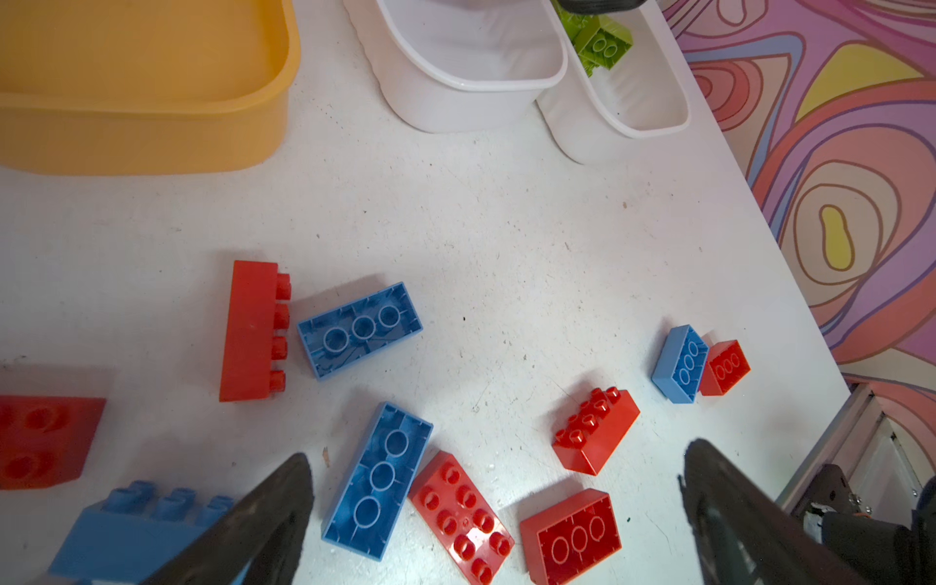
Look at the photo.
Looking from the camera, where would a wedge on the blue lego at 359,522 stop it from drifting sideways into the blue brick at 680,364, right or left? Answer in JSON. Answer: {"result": "right"}
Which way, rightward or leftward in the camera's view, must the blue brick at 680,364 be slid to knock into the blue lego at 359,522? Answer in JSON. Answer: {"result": "leftward"}
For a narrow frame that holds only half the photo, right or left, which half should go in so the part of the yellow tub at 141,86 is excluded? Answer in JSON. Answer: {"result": "right"}
